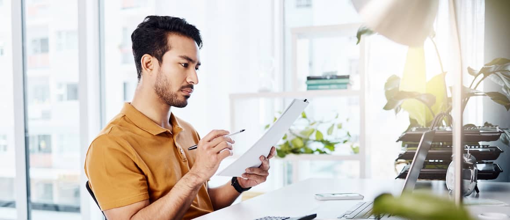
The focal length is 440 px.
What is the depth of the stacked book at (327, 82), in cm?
257.6
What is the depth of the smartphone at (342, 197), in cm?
142.8
